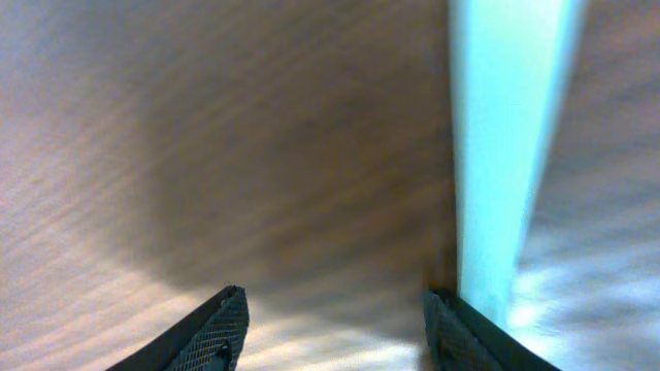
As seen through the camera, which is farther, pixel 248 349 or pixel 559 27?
pixel 248 349

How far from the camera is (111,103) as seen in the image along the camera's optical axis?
0.103 metres

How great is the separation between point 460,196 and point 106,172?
0.110 m

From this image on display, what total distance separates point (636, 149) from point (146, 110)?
0.428ft

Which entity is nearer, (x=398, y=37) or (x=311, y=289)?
(x=398, y=37)

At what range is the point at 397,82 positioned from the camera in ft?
0.276

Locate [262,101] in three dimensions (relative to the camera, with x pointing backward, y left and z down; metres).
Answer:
(-0.093, 0.020, -0.023)

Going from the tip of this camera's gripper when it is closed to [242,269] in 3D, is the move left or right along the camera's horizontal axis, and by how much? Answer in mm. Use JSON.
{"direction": "left", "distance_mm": 28}

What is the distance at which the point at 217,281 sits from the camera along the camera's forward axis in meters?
0.111

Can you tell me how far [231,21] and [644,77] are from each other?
0.100 m

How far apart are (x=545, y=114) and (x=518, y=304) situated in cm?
5.1

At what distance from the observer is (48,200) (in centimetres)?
11.7

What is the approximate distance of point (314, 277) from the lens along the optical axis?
0.339 ft

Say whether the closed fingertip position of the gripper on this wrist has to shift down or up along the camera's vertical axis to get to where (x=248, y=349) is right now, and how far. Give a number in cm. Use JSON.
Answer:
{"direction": "down", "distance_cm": 2.3}

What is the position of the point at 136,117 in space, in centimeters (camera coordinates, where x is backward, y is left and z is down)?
(-10.2, 6.0, -2.1)

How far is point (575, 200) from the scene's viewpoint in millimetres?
83

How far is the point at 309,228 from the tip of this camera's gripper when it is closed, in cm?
2.2

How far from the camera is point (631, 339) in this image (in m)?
0.089

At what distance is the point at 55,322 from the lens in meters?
0.132

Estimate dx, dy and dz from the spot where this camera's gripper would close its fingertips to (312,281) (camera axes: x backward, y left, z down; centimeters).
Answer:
(-0.9, 0.5, -0.4)

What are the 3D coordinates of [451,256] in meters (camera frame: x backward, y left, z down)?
(-0.092, -0.033, 0.019)

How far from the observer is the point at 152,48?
96mm

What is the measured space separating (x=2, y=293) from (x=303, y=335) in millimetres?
126

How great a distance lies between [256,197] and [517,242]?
0.073 meters

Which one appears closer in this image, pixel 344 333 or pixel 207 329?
pixel 207 329
